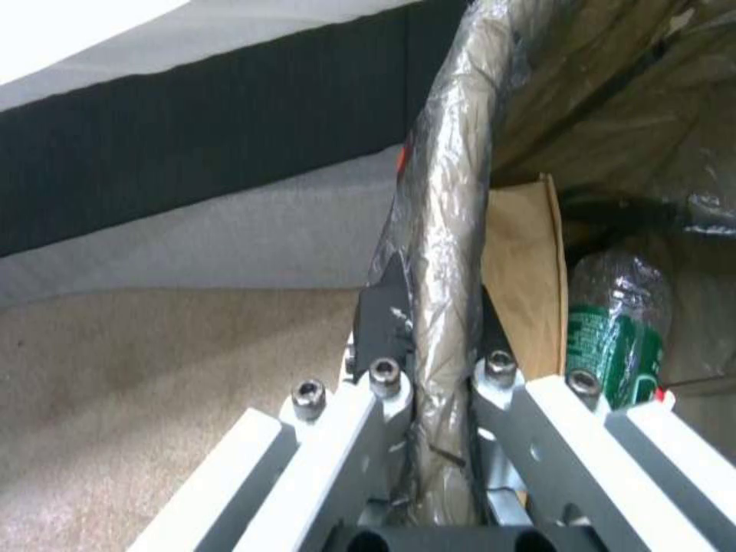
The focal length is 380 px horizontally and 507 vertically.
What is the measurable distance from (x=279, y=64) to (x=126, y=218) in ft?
0.640

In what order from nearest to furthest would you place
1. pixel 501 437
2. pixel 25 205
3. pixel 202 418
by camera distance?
pixel 501 437
pixel 25 205
pixel 202 418

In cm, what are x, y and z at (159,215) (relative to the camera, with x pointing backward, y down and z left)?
(-39.0, -5.0, 21.9)

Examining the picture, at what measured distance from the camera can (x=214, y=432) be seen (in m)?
0.422

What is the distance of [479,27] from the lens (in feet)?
0.396

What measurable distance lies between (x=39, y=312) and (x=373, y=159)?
0.455m

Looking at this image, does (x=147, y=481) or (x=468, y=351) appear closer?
(x=468, y=351)

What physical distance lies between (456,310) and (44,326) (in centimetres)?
56.8

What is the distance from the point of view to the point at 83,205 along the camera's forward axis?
0.335m

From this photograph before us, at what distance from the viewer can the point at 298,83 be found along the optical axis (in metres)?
0.319

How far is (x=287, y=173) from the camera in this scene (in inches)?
14.86

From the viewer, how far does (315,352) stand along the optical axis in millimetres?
457

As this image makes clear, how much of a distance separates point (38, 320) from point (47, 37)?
0.397m

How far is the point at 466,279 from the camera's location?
0.344ft

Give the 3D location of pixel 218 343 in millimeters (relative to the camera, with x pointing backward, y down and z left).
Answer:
(-457, 59, 183)

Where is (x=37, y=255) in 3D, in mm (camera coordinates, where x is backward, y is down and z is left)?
(-409, -19, 366)

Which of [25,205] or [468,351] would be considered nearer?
[468,351]

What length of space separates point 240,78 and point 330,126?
0.089 m

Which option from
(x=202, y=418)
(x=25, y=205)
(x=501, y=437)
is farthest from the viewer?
(x=202, y=418)

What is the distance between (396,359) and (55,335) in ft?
1.764

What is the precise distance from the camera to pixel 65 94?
0.250 metres

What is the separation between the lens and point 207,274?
46.3 cm

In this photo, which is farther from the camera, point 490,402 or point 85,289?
point 85,289
